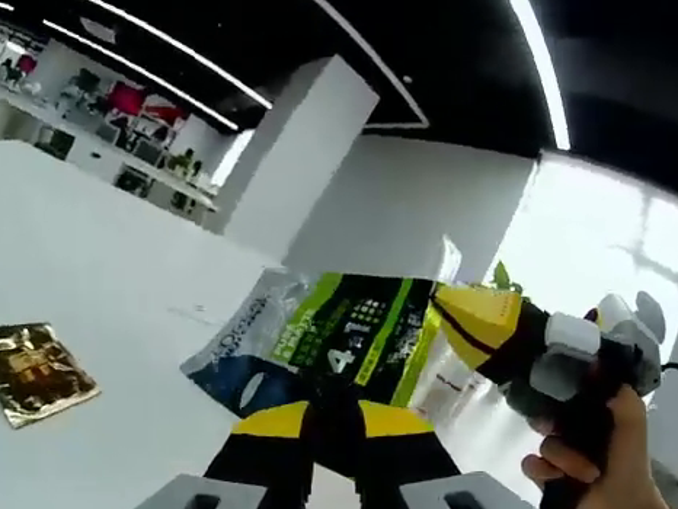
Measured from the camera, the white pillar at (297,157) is 253 cm away.
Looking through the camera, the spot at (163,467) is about 10 cm away.
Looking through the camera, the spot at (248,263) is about 69 cm away.
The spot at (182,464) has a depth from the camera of 11 cm.
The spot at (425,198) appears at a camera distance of 276 cm.
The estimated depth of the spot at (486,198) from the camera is 242 cm.
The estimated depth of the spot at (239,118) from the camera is 432 cm.
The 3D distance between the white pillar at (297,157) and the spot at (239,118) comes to 252 cm.
